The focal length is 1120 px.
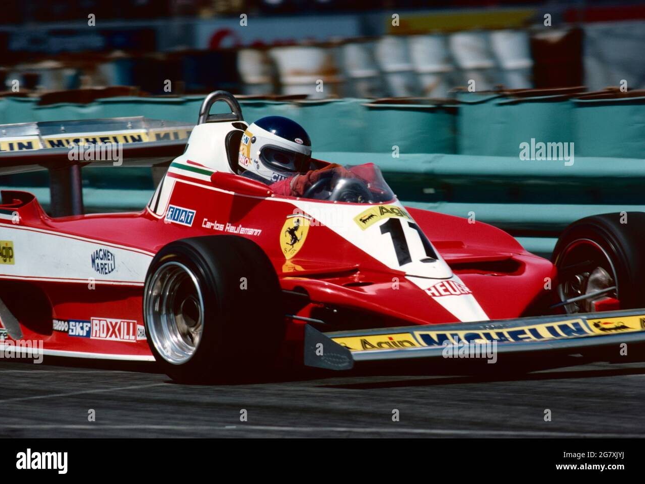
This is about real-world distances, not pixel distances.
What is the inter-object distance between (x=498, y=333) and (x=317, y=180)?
144 centimetres

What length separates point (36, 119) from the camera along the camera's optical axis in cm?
1060

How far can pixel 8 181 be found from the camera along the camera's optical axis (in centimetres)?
1108

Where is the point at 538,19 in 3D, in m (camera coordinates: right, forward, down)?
(3.13, 16.27, -3.23)

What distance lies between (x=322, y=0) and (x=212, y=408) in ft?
45.3

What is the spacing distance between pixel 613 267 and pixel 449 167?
2.20 metres

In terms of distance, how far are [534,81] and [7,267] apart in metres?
9.03

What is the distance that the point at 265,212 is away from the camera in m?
5.99

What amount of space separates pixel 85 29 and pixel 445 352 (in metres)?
15.1

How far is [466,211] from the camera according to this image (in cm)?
794

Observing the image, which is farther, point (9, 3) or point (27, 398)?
point (9, 3)

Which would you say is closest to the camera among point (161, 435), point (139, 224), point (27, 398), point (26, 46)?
point (161, 435)

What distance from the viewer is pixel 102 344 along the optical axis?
616 centimetres

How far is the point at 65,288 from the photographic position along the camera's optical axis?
21.0 ft

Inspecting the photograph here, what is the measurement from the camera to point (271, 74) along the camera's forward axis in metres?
15.4

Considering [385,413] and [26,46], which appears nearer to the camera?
[385,413]

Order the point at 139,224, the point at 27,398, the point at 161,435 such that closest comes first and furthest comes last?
1. the point at 161,435
2. the point at 27,398
3. the point at 139,224

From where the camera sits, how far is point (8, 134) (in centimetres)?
765

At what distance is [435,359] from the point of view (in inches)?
190

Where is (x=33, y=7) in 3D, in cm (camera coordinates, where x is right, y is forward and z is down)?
(-503, 1946, -408)

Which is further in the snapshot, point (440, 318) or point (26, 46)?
point (26, 46)

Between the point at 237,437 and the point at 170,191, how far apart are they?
108 inches

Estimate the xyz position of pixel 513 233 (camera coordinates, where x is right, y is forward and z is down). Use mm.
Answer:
(1334, 7850, -57)
